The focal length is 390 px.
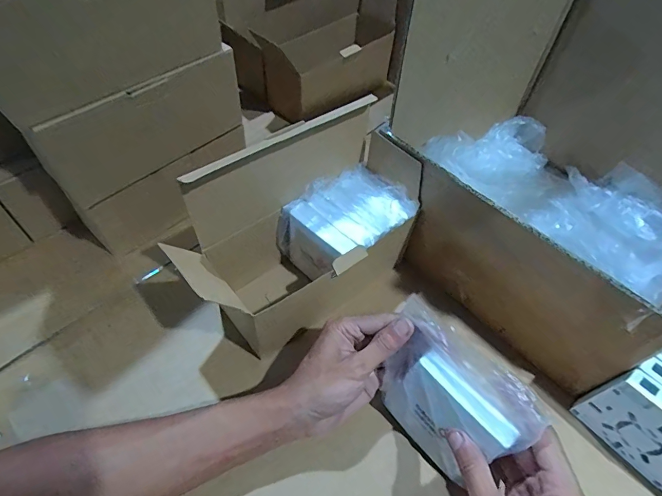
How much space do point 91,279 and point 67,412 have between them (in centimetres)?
15.1

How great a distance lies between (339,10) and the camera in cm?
66.2

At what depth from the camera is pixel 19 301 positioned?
1.370ft

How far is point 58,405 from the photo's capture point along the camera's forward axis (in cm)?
36.3

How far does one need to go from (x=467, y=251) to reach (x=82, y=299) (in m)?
0.43

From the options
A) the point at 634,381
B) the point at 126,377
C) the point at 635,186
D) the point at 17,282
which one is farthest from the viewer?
the point at 635,186

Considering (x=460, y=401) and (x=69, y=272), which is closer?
(x=460, y=401)

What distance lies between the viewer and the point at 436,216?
415 millimetres

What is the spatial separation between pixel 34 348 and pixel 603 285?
53.5 centimetres

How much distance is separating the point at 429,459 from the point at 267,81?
59.5cm

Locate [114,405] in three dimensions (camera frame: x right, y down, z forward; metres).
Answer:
(-0.213, 0.154, 0.371)

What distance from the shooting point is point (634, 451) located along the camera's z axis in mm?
361

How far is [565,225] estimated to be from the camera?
1.517 feet

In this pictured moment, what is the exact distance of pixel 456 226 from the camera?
40.0cm

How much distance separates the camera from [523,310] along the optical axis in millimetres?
398

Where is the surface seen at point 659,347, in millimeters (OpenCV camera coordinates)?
(252, 77, 310)

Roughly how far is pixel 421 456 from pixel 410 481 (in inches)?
0.98

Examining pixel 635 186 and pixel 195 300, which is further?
pixel 635 186

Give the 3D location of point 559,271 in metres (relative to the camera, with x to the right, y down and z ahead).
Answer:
(0.195, 0.020, 0.340)

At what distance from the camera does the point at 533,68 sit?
0.53 metres

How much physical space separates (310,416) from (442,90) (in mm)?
358

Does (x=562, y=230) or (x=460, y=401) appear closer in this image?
(x=460, y=401)

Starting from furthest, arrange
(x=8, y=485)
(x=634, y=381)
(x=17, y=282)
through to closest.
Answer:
(x=17, y=282) → (x=634, y=381) → (x=8, y=485)
